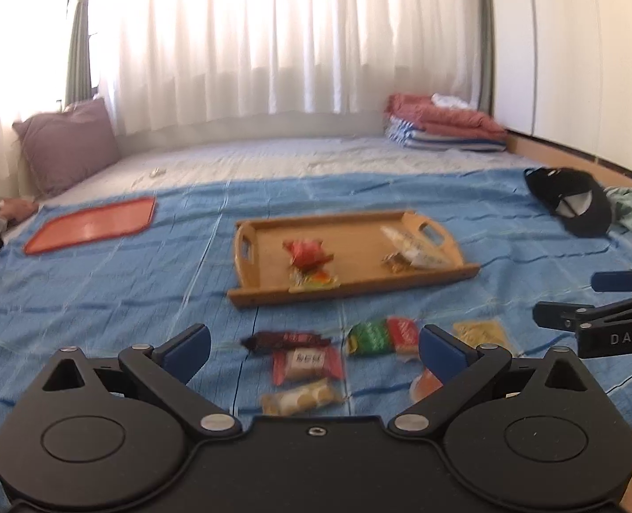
1. Need to know the nearer one: pixel (304,49) or the pale biscuit packet @ (300,396).
the pale biscuit packet @ (300,396)
2. Let me know the depth of pixel (183,213). Use millimeters. Roughly is fine.
approx. 718 mm
3. So is pixel (88,175) further from the camera than 700 mm, would you say?
yep
4. Judge whether pixel (122,389) lies more than 40 mm away from the camera.
yep
5. Looking at this photo, would you say pixel (228,304) is nearer to the camera than pixel (347,352)?
nope
6. Let me know whether pixel (461,23) is farther from the camera than 900 mm.
yep
